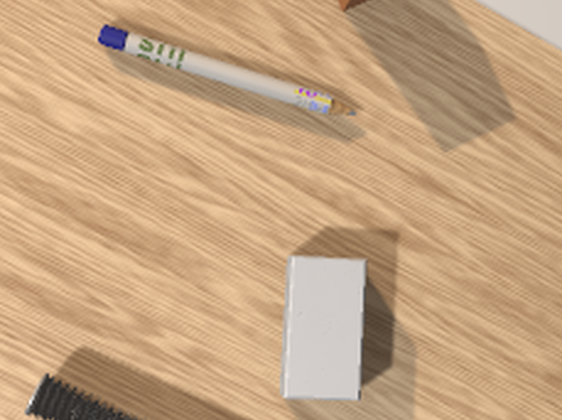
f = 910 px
How far does the block at (322, 327) lie from the point of view of this shot, in mm?
403mm
What is the depth value of the point at (30, 141), in mm?
421mm
Does the pen at (219, 72) lie beyond 1000mm of the camera? (yes/no)
no
The point at (371, 187) is how far from the camera, in mm?
434mm
Estimate how far from the lens the point at (119, 106) is. Use mm.
426mm
I'd like the distance from the camera to the point at (438, 404). Use mm.
429mm
